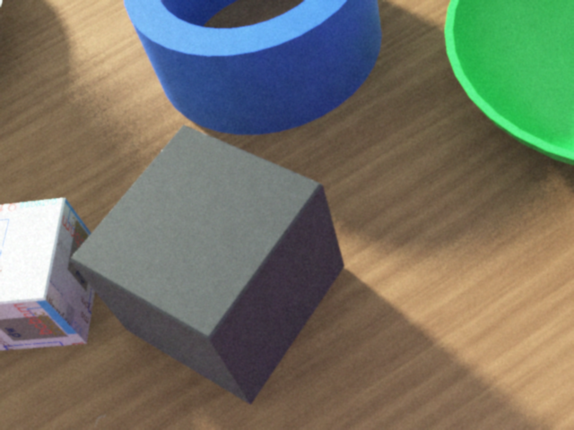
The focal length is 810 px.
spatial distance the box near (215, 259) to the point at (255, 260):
13mm
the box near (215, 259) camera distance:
248mm
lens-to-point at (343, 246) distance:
306mm
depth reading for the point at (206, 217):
258mm
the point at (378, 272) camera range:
297mm
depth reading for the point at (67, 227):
297mm
